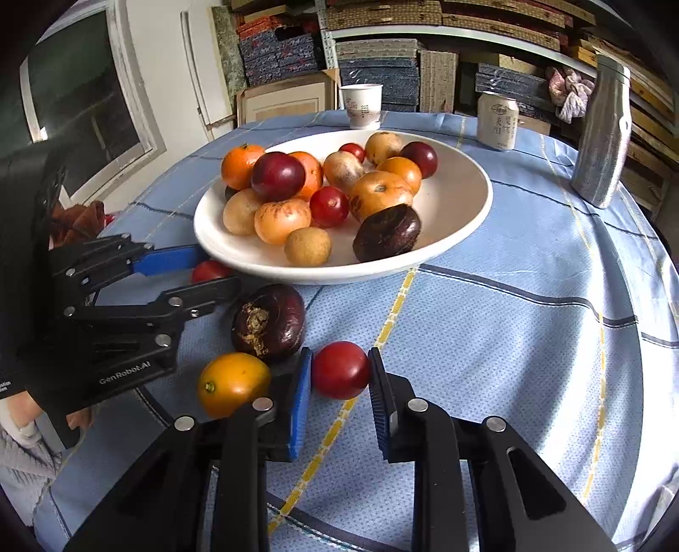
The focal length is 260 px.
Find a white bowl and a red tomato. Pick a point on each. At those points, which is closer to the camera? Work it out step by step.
White bowl: pixel (453, 200), depth ≈ 19.7 cm
Red tomato: pixel (340, 370), depth ≈ 10.8 cm
Comparison: 10.8 < 19.7
Closer: red tomato
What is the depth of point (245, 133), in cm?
49.7
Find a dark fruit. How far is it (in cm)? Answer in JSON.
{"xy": [390, 232], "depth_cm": 13.3}
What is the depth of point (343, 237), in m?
0.185
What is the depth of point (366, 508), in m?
0.084
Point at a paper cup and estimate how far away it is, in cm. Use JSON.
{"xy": [361, 100], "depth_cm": 34.4}
